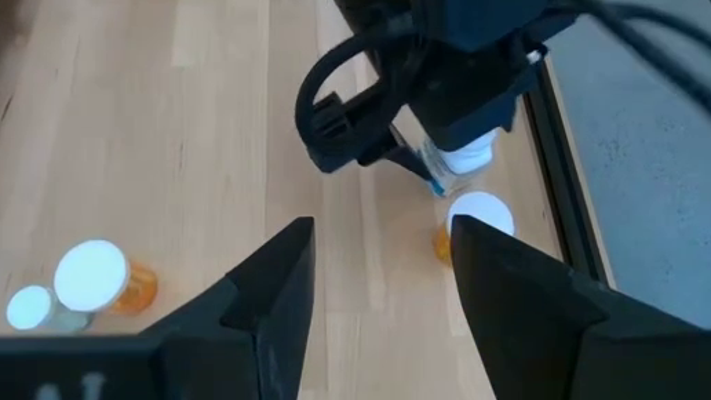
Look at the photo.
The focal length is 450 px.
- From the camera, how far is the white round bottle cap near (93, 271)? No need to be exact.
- 286 mm
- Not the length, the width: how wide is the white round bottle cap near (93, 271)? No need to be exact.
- 48 mm
